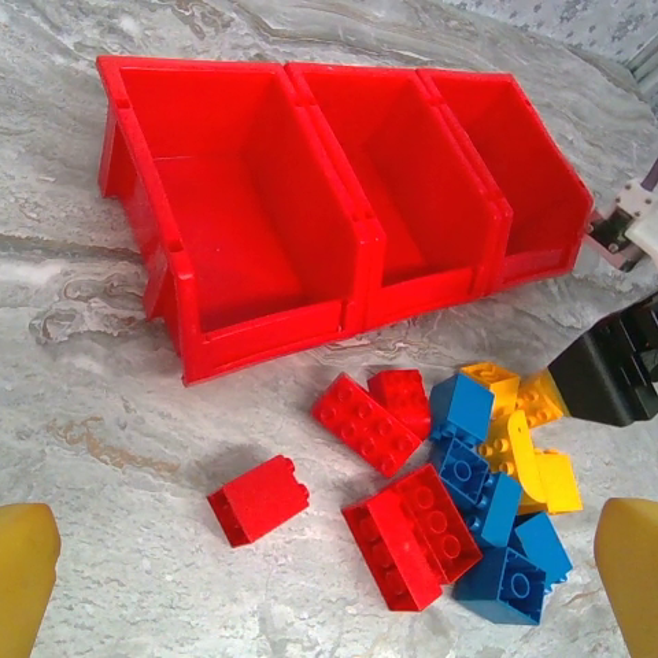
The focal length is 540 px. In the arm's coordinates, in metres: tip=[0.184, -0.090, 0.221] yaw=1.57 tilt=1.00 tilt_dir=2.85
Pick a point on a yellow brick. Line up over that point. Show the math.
Yellow brick: at (499, 380)
Spot straight below the gripper: (146, 583)
Error right in the image: about 0.231 m
Error up in the image: about 0.142 m
Image right, in the arm's axes = (cos(yaw), sin(yaw)) = (cos(1.57), sin(1.57)) = (0.001, 1.000)
Image up, in the arm's axes = (-sin(yaw), cos(yaw)) = (-1.000, 0.001)
Move = error right * image right + error up * image up = 0.231 * (0.001, 1.000) + 0.142 * (-1.000, 0.001) = (-0.142, 0.231) m
New position = tip + move = (0.184, -0.090) + (-0.142, 0.231) = (0.042, 0.141) m
Distance to move = sqrt((-0.142)^2 + 0.231^2) = 0.271 m
Lined up before the move (within 0.02 m)? 0.271 >= 0.02, so no
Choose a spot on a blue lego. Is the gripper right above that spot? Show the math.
Blue lego: at (503, 590)
Spot straight below the gripper: (146, 583)
Error right in the image: about 0.196 m
Error up in the image: about 0.000 m
Image right, in the arm's axes = (cos(yaw), sin(yaw)) = (cos(1.57), sin(1.57)) = (0.001, 1.000)
Image up, in the arm's axes = (-sin(yaw), cos(yaw)) = (-1.000, 0.001)
Move = error right * image right + error up * image up = 0.196 * (0.001, 1.000) + 0.000 * (-1.000, 0.001) = (0.000, 0.196) m
New position = tip + move = (0.184, -0.090) + (0.000, 0.196) = (0.184, 0.106) m
Distance to move = sqrt(0.000^2 + 0.196^2) = 0.196 m
Lined up (within 0.02 m)? 0.196 >= 0.02, so no
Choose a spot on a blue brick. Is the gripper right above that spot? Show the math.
Blue brick: at (491, 517)
Spot straight below the gripper: (146, 583)
Error right in the image: about 0.196 m
Error up in the image: about 0.041 m
Image right, in the arm's axes = (cos(yaw), sin(yaw)) = (cos(1.57), sin(1.57)) = (0.001, 1.000)
Image up, in the arm's axes = (-sin(yaw), cos(yaw)) = (-1.000, 0.001)
Move = error right * image right + error up * image up = 0.196 * (0.001, 1.000) + 0.041 * (-1.000, 0.001) = (-0.041, 0.196) m
New position = tip + move = (0.184, -0.090) + (-0.041, 0.196) = (0.143, 0.106) m
Distance to move = sqrt((-0.041)^2 + 0.196^2) = 0.200 m
Lined up (within 0.02 m)? 0.200 >= 0.02, so no
